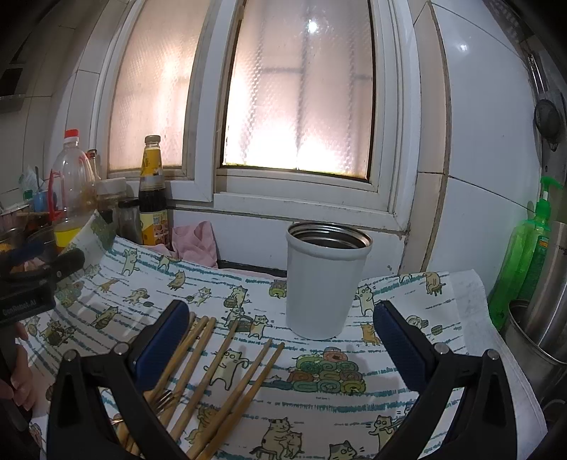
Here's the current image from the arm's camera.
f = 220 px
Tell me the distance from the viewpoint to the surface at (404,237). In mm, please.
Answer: 339 millimeters.
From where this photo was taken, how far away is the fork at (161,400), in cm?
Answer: Close to 12.7 centimeters.
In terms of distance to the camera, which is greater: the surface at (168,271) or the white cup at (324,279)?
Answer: I'd go with the surface at (168,271).
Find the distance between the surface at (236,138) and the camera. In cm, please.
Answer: Somewhere near 44.1 centimeters.
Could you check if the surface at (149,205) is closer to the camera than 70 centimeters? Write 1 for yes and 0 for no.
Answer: 1
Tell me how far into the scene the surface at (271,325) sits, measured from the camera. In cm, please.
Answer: I'd say 24.8 centimeters.
